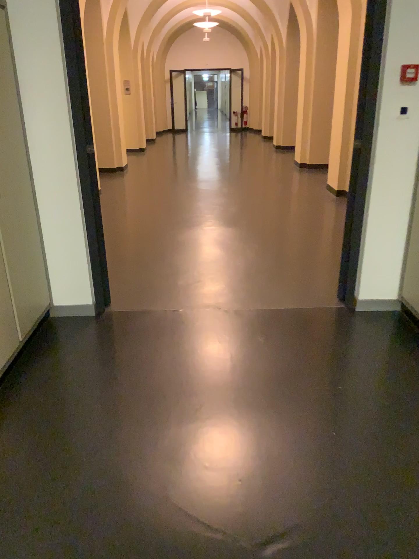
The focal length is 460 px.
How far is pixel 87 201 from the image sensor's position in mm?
2904

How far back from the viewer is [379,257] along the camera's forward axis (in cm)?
302

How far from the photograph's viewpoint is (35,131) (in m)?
2.69

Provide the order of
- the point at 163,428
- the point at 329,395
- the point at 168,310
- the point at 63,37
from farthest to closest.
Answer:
the point at 168,310 → the point at 63,37 → the point at 329,395 → the point at 163,428

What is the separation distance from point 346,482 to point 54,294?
2161 mm

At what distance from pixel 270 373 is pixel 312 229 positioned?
2769mm

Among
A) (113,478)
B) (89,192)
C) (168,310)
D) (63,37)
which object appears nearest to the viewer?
(113,478)

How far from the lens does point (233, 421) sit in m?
2.12

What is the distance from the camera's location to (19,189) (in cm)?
253

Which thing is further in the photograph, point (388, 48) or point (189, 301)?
point (189, 301)

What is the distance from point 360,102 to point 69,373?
7.58 feet

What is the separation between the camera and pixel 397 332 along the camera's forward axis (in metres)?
2.86

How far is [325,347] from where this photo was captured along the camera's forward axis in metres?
2.71

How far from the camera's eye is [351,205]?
3.08m

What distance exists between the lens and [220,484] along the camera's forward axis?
69.7 inches

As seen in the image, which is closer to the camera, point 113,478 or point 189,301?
point 113,478

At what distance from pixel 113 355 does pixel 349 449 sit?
54.2 inches

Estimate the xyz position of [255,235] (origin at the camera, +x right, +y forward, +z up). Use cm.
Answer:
(48, 477, 39)

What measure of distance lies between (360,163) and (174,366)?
1.70 m

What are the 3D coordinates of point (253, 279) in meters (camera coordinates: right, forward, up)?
(0.36, 3.72, -0.05)

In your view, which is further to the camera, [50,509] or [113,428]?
[113,428]

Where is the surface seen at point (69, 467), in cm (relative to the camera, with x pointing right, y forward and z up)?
(-56, 187, -78)

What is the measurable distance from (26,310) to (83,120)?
45.7 inches
